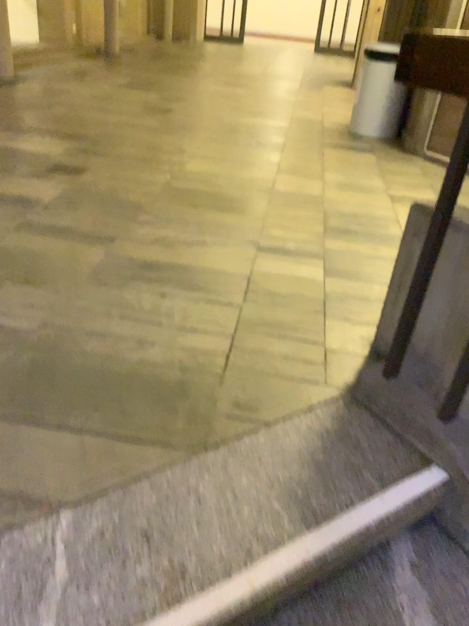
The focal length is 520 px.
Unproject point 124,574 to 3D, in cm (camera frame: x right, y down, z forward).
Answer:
(-21, 51, 100)

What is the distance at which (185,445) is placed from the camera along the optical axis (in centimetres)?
130

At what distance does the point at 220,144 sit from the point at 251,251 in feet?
6.34

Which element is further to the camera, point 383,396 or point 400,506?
point 383,396

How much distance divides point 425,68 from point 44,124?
11.7 feet

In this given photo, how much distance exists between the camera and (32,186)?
2.80 m

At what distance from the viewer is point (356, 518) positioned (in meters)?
1.15

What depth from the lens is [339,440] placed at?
4.46 feet

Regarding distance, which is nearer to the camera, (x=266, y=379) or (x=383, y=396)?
(x=383, y=396)

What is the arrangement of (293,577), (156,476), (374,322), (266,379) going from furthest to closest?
1. (374,322)
2. (266,379)
3. (156,476)
4. (293,577)

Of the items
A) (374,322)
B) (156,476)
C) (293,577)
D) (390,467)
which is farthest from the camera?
(374,322)

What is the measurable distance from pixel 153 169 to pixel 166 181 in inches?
9.8

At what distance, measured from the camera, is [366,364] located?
160 centimetres

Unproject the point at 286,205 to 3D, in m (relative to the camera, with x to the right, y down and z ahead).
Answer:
(0.29, -0.56, 2.93)

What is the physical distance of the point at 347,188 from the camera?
3.33m

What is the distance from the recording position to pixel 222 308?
188 centimetres

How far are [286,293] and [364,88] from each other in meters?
3.47

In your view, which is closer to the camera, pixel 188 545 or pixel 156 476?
pixel 188 545

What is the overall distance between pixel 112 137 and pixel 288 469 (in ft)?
10.7

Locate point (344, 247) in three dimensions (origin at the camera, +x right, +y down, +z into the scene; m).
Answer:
(0.53, -0.28, 2.49)

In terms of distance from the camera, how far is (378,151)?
4.33 m

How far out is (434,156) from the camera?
405cm

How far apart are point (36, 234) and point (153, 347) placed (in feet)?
3.22
